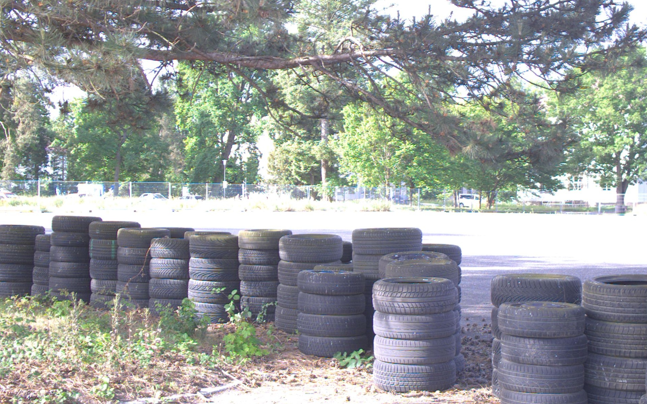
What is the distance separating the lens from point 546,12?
11.3 metres

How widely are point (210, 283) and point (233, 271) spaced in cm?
29

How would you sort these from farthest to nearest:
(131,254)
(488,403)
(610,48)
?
1. (131,254)
2. (610,48)
3. (488,403)

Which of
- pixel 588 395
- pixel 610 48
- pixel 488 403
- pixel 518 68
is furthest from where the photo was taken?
pixel 610 48

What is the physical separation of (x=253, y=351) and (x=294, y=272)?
6.37 feet

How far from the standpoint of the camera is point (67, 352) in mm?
8395

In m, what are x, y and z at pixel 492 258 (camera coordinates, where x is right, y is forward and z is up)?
(3.70, 25.28, -1.22)

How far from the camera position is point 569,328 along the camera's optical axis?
736cm

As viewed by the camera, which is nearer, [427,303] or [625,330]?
[625,330]

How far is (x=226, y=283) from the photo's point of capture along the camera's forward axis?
1248 centimetres

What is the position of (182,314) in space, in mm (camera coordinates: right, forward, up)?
(-1532, 12614, -1222)

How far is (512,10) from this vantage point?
462 inches

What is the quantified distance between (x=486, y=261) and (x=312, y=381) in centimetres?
1532

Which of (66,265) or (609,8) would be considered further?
(66,265)

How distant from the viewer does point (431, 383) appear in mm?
8473

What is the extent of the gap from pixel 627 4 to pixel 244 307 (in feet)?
16.4

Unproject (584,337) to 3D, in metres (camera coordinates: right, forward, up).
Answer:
(1.68, 7.45, -0.86)

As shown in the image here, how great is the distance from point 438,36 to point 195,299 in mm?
4155

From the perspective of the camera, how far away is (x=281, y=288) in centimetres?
1216

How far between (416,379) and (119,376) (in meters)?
2.14

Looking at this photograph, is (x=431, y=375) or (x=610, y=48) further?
(x=610, y=48)

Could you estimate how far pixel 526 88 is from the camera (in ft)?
33.1

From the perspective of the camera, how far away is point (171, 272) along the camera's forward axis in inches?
510
